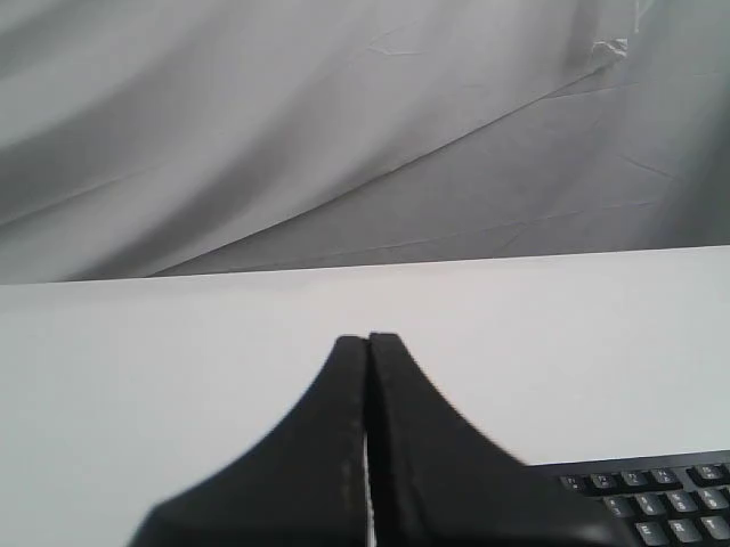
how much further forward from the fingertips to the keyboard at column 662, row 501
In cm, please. Close to 6.8 cm.
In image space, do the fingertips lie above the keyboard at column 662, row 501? Yes.
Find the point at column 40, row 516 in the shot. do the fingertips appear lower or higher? In the shot, the fingertips appear higher than the point at column 40, row 516.
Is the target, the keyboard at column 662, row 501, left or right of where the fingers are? Pretty sure it's right.
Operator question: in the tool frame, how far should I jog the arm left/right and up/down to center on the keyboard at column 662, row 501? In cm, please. It's 11.3 cm to the right and 9.5 cm down in the gripper's frame.
